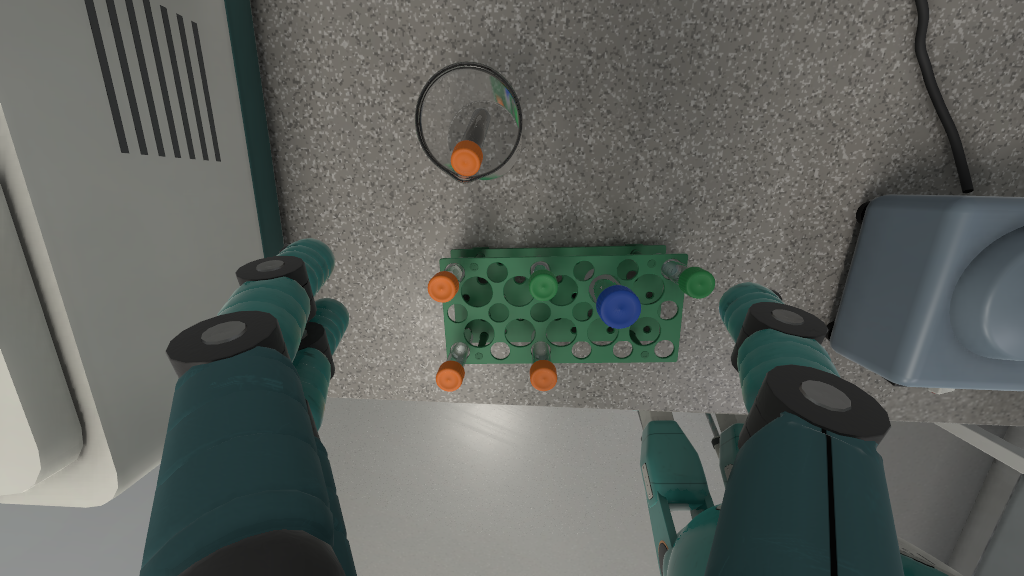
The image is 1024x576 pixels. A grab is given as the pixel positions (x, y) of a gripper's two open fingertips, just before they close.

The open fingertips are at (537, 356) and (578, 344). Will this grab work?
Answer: No

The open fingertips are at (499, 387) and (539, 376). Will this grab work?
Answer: No

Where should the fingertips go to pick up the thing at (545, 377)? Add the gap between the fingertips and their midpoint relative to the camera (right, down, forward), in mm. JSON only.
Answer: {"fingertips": [[517, 361], [567, 357]], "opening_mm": 41, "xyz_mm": [25, 59, 302]}

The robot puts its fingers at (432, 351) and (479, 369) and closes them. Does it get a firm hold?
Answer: Yes

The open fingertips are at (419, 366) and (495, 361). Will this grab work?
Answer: Yes

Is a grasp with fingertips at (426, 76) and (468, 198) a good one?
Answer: Yes

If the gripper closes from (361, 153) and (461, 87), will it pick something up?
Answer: No

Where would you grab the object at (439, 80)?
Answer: [[430, 171], [520, 83]]

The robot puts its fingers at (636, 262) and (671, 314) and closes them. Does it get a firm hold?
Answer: No

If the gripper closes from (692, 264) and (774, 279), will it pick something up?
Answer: No

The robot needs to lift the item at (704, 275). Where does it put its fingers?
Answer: [[665, 297], [697, 250]]

